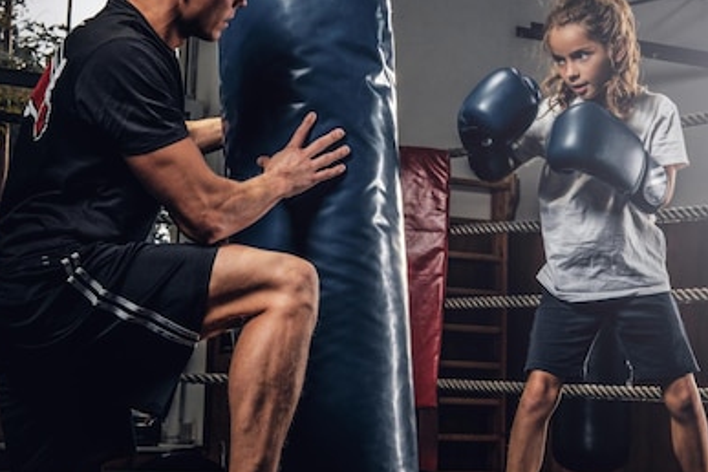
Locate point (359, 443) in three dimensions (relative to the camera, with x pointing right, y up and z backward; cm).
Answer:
(1, -28, -177)

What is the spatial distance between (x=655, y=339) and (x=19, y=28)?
387cm

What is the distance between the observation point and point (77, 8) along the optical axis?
18.3 ft

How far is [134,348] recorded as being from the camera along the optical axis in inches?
69.8

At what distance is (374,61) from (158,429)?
395 cm

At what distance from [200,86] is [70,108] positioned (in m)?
4.08

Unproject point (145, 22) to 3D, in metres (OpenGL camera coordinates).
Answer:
(-0.29, 0.30, -1.85)

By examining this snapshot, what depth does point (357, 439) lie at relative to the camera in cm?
177

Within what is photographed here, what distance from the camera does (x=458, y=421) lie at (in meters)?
6.19

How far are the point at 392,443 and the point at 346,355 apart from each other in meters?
0.14

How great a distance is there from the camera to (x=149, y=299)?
1737 millimetres

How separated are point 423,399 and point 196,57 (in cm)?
235

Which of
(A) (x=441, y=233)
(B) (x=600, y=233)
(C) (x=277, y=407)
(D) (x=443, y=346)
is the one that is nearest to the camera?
(C) (x=277, y=407)

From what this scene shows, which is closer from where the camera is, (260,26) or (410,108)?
(260,26)

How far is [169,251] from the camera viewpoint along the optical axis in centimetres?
177

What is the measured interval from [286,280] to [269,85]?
12.3 inches

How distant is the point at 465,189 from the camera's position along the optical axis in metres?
6.25

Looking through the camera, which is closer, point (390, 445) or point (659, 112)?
point (390, 445)

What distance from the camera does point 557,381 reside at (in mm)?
2409

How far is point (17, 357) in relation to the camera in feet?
6.11

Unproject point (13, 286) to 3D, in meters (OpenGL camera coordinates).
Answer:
(-0.46, -0.07, -1.83)

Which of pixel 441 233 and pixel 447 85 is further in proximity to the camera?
pixel 447 85

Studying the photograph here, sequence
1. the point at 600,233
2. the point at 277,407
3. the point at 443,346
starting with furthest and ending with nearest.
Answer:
the point at 443,346, the point at 600,233, the point at 277,407
